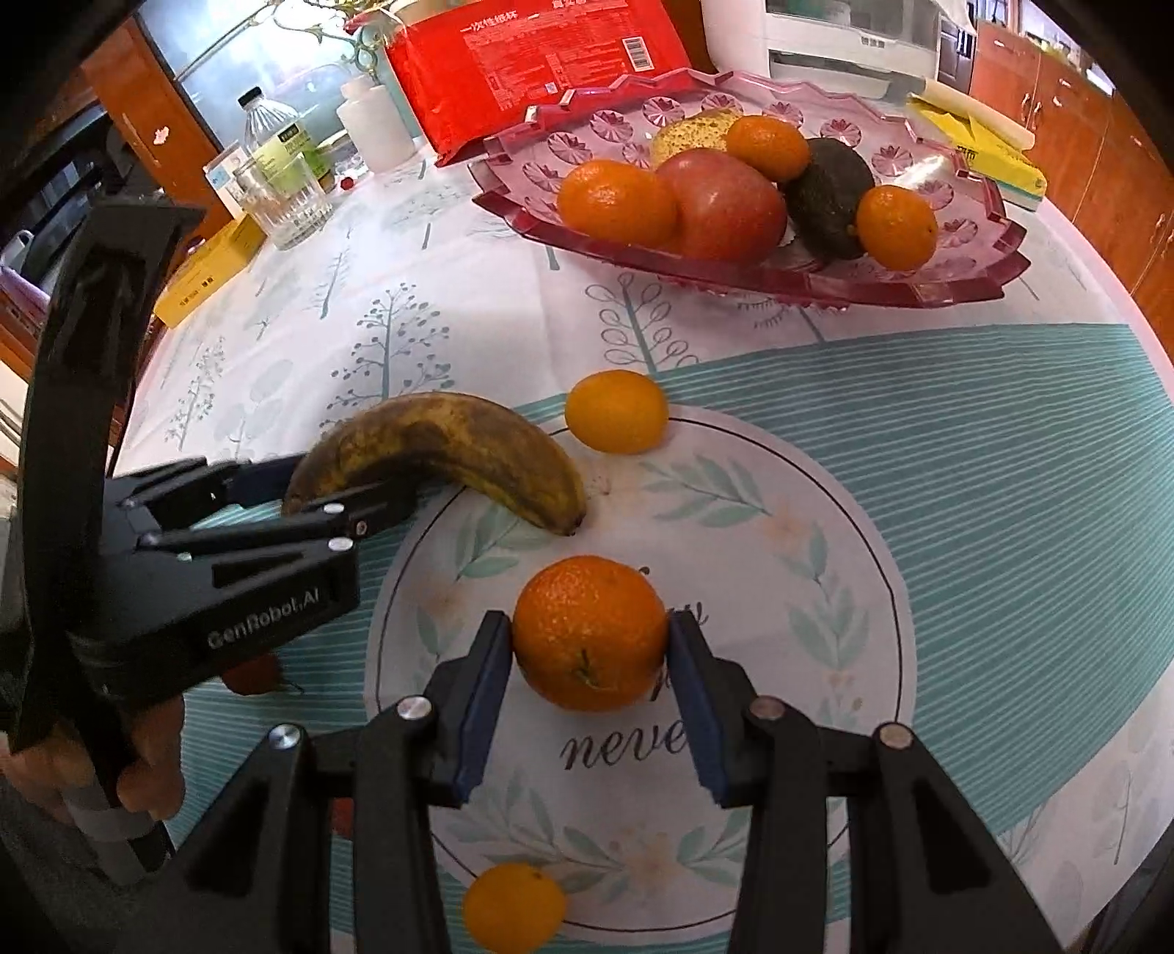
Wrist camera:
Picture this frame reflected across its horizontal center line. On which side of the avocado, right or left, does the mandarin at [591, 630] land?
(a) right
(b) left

(b) left

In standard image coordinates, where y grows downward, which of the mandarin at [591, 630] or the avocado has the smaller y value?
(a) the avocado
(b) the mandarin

(a) the avocado

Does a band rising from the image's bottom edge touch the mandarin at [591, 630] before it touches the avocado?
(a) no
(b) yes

(b) yes

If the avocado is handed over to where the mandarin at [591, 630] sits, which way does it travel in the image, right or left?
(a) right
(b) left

(b) left

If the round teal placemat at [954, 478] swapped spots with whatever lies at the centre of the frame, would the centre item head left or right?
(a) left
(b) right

(b) right

